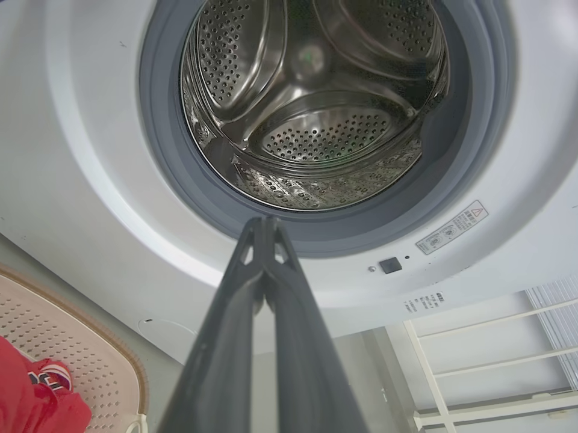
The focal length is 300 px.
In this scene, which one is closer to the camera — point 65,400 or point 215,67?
point 65,400

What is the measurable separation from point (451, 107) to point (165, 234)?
36.1 centimetres

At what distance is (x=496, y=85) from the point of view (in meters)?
0.250

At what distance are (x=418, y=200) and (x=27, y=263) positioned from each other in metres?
0.559

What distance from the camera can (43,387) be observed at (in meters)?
0.332

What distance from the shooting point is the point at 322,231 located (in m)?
0.388

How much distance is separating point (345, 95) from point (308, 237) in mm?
386

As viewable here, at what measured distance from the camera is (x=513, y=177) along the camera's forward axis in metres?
0.298

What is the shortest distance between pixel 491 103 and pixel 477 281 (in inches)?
8.25

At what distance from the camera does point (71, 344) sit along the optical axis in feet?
1.197

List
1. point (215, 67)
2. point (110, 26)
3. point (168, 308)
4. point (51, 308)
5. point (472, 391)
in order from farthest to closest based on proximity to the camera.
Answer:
point (472, 391) > point (215, 67) > point (168, 308) > point (51, 308) > point (110, 26)

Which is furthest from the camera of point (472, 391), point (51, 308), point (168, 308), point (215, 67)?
point (472, 391)

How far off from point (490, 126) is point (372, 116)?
407 mm

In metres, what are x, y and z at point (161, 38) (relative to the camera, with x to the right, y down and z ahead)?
(-0.111, -0.156, 0.246)

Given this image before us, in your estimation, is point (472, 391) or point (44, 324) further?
point (472, 391)

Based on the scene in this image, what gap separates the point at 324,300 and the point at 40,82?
1.337 feet

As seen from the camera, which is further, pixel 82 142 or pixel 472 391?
pixel 472 391

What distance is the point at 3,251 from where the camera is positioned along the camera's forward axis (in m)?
0.406

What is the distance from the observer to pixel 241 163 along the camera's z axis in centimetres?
69.8

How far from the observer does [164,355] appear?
1.883ft

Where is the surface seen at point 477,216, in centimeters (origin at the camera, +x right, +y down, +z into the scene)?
(20.3, 0.0, 33.1)

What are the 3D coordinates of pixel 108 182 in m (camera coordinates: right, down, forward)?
(-0.214, -0.040, 0.336)

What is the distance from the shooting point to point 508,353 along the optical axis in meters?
1.917
